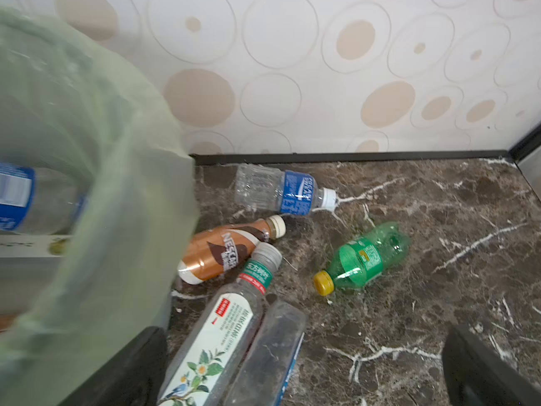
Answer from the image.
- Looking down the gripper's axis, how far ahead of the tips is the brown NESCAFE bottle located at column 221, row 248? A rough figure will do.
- Approx. 0.23 m
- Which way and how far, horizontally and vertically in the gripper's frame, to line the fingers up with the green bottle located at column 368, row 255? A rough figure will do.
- Right: 0.10 m, then down: 0.17 m
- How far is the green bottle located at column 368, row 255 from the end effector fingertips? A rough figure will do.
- Approx. 0.32 m
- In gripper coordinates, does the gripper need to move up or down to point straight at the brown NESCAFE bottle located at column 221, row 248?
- Down
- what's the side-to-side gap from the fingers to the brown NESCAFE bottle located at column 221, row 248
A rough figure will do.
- Left: 0.10 m
